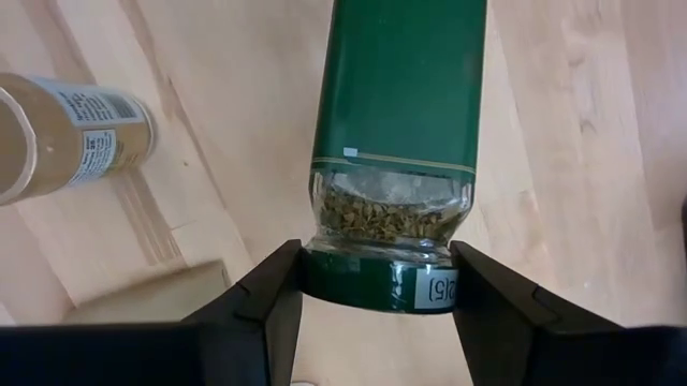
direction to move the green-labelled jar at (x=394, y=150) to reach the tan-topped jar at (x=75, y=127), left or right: left
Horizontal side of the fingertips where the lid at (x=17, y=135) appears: left
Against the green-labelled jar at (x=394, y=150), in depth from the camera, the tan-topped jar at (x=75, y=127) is farther.
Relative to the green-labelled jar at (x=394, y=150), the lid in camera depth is farther.
